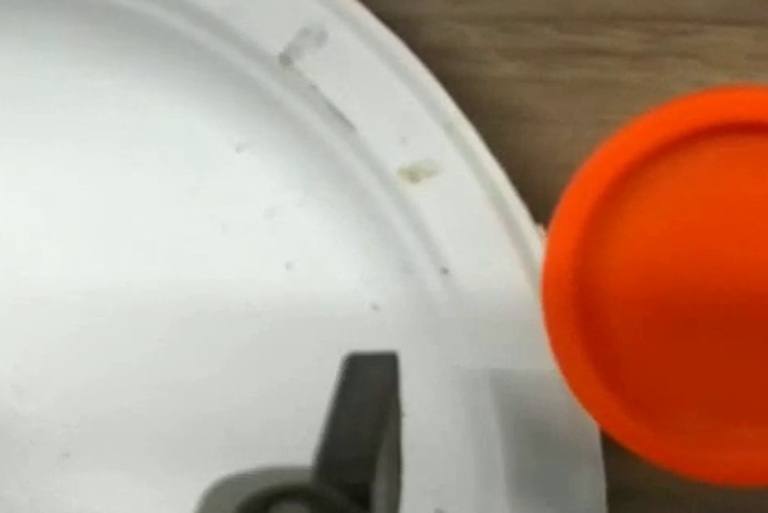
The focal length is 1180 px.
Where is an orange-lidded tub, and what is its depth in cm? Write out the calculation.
Location: (752, 283)
Edges: (751, 87), (751, 486)
Size in the image = 486 - 87 = 399 px
Actual size ≈ 5.0 cm
Distance = focal length * actual size / size in the image = 1180 * 5.0 / 399 = 14.8 cm
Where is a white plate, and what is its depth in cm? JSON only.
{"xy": [105, 163], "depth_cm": 20.9}
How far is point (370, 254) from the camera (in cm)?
20.4
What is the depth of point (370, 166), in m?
0.188
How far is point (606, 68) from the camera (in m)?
0.197
